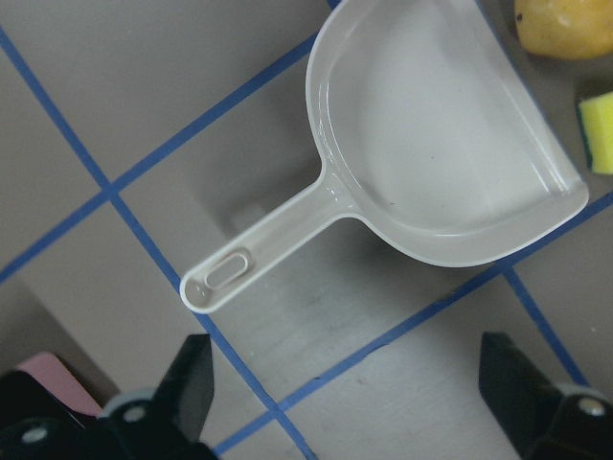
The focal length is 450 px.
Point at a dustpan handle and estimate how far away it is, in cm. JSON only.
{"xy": [220, 277], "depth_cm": 30.4}
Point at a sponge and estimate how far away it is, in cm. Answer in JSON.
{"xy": [597, 109], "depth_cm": 32.8}
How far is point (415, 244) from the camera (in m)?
0.370
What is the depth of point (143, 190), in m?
0.378
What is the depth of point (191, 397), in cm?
11.4
